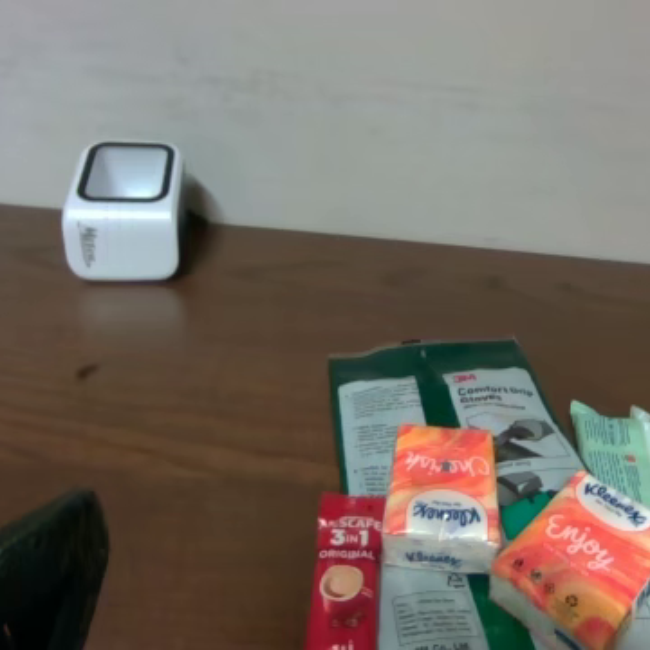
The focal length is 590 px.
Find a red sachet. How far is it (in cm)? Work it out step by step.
Position in the image: (347, 576)
Edges: (315, 571), (378, 574)
Size in pixels = sqrt((378 - 315)^2 + (574 - 571)^2) = 63 px
Actual size: about 2.8 cm
Distance = focal length * actual size / size in pixels = 590 * 2.8 / 63 = 26.2 cm
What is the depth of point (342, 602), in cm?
24.5
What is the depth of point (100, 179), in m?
0.49
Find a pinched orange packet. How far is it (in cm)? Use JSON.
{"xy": [580, 567], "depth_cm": 23.7}
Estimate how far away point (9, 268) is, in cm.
49.7
